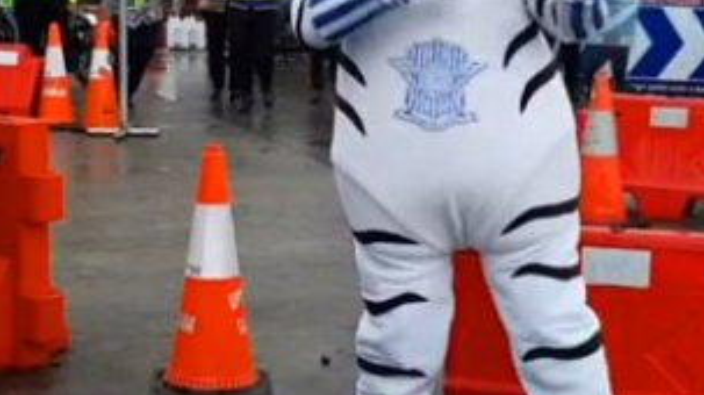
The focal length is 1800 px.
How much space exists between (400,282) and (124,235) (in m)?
4.27

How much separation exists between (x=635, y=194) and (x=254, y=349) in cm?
382

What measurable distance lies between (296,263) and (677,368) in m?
3.19

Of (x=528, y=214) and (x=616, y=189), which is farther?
(x=616, y=189)

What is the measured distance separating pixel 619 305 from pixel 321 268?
2990 mm

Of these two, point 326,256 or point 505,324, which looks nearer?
point 505,324

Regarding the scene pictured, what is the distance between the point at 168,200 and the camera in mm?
9699

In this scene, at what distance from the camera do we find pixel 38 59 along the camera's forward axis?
43.0 feet

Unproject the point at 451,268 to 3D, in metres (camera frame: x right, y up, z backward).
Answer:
(0.26, -0.18, -4.68)

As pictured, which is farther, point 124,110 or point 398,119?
point 124,110

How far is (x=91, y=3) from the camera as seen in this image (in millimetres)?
29389

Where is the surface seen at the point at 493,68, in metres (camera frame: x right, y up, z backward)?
(0.34, 0.31, -4.39)

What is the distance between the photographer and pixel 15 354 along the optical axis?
5.98m

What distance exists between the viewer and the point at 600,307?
5047mm

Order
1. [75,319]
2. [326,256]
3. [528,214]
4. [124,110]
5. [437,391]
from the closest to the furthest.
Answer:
[528,214] < [437,391] < [75,319] < [326,256] < [124,110]

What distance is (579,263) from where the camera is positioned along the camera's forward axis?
4.60 meters

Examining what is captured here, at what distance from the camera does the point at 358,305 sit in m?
7.16

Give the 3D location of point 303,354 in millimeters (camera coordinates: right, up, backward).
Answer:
(-172, -547, -6335)

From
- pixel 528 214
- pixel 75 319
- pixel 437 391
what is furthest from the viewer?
pixel 75 319

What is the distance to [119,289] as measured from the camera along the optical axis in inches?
290

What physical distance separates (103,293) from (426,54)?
3196 millimetres

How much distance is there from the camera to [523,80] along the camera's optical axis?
4429mm

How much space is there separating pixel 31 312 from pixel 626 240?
6.66ft
